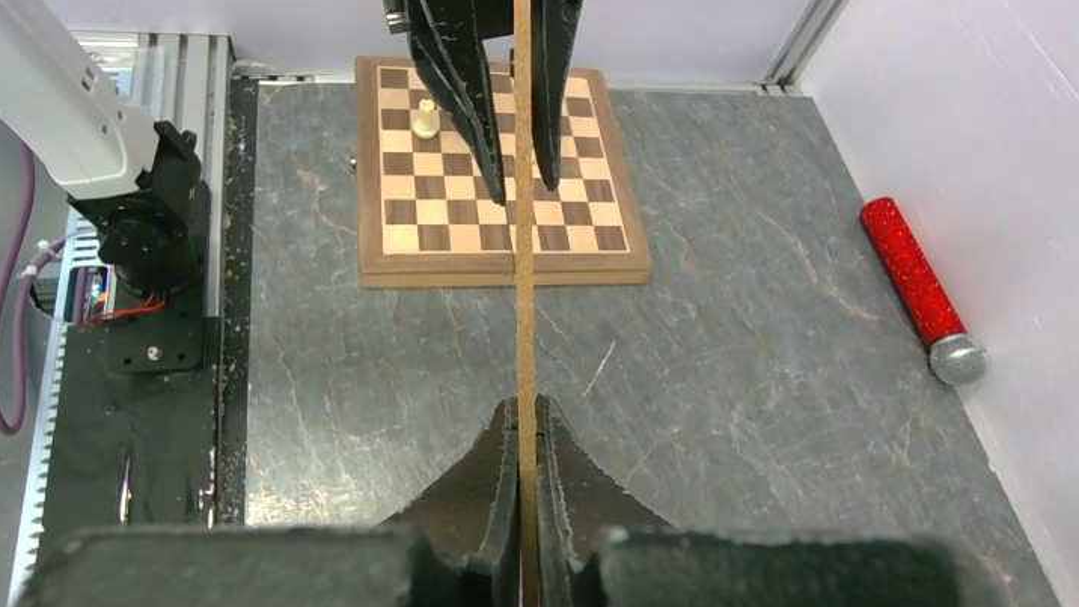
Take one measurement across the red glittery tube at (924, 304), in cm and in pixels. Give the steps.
Actual size ≈ 22.9 cm
Edges: (865, 206), (971, 381)
Apparent size = √((971 - 865)² + (381 - 206)²) = 205 px
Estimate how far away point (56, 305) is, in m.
0.546
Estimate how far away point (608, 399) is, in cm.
60.4
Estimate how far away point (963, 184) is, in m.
0.677
